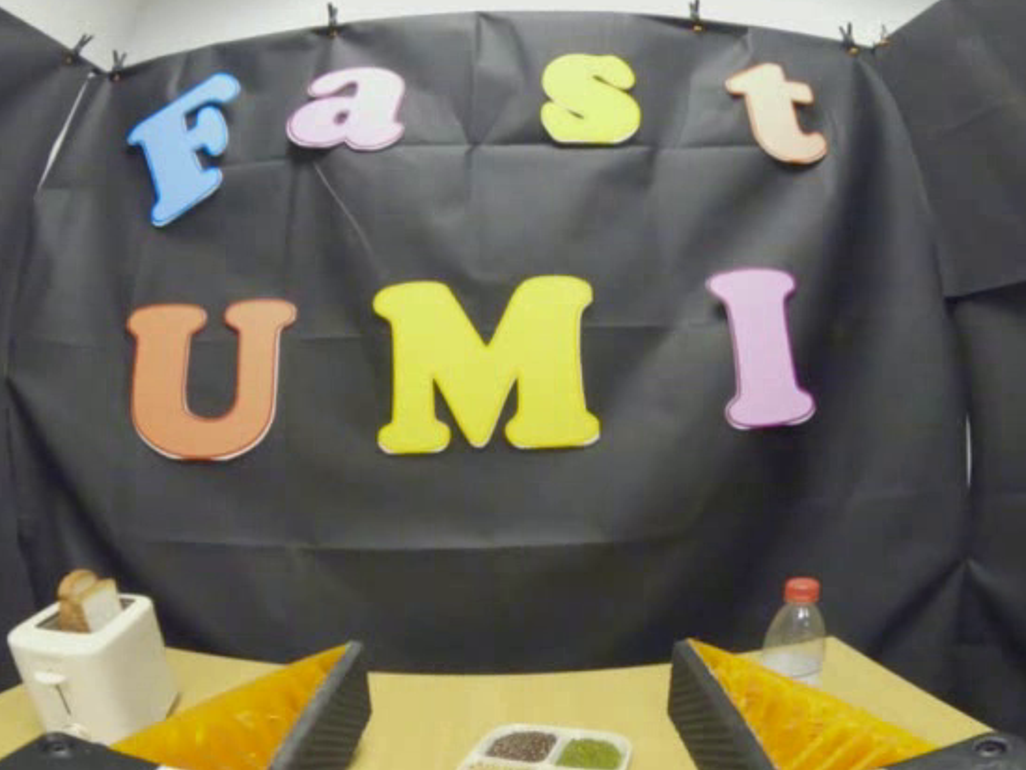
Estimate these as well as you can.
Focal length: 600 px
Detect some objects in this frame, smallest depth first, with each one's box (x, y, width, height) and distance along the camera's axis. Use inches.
1. clear plastic bottle: [761, 576, 65, 106], 18.4 in
2. orange letter: [127, 298, 170, 163], 33.6 in
3. blue letter: [127, 73, 114, 154], 34.6 in
4. pink letter: [287, 67, 118, 84], 36.6 in
5. yellow letter: [373, 276, 226, 177], 37.4 in
6. pink letter: [707, 268, 108, 161], 37.8 in
7. yellow letter: [541, 54, 99, 91], 38.3 in
8. orange letter: [724, 63, 102, 101], 38.8 in

